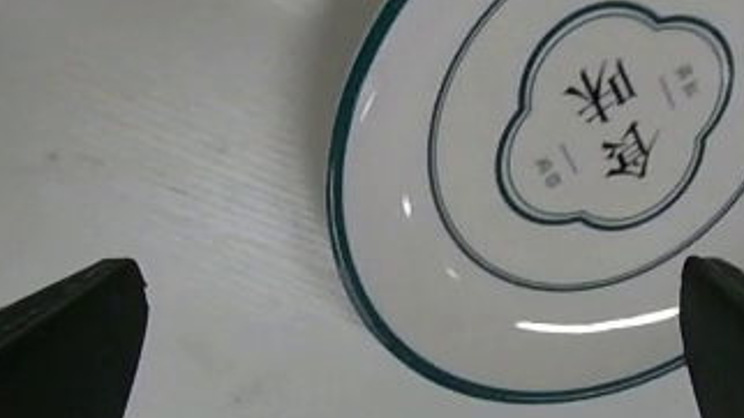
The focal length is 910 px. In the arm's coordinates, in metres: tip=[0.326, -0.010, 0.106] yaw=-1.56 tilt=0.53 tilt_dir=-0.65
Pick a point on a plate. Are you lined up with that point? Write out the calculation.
Plate: pixel (631, 72)
Spot straight below the gripper: (291, 80)
Gap right in the image ≈ 0.096 m
Gap up in the image ≈ -0.009 m
Image right, in the arm's axes = (cos(yaw), sin(yaw)) = (cos(-1.56), sin(-1.56)) = (0.011, -1.000)
Image up, in the arm's axes = (-sin(yaw), cos(yaw)) = (1.000, 0.011)
Move = gap right × image right + gap up × image up = 0.096 × (0.011, -1.000) + (-0.009) × (1.000, 0.011) = (-0.008, -0.096) m
New position = tip + move = (0.326, -0.010) + (-0.008, -0.096) = (0.318, -0.106) m
Distance to move = √((-0.008)² + (-0.096)²) = 0.096 m
Lined up (within 0.02 m)? 0.096 ≥ 0.02, so no
